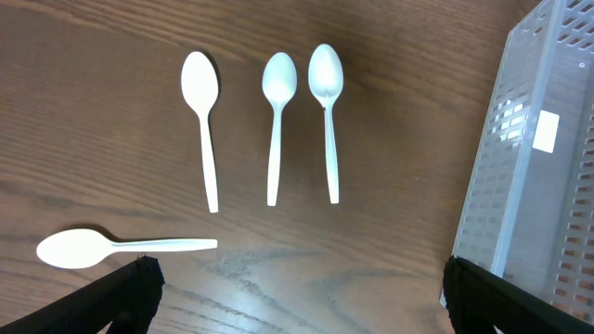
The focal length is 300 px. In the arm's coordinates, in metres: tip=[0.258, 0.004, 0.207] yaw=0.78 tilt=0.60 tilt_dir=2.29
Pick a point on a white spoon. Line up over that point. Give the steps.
White spoon: pixel (72, 250)
Where the gripper would land: (288, 230)
Gap right in the picture ≈ -0.216 m
Gap up in the picture ≈ -0.022 m
Picture right, in the arm's axes = (cos(yaw), sin(yaw)) = (cos(0.78), sin(0.78)) = (0.711, 0.703)
Picture up, in the arm's axes = (-sin(yaw), cos(yaw)) = (-0.703, 0.711)
Move = gap right · picture right + gap up · picture up = -0.216 · (0.711, 0.703) + (-0.022) · (-0.703, 0.711) = (-0.138, -0.167) m
Goal = tip + move = (0.258, 0.004) + (-0.138, -0.167) = (0.120, -0.163) m
Distance to move = √((-0.138)² + (-0.167)²) = 0.217 m
Already lined up (within 0.02 m)? 0.217 ≥ 0.02, so no
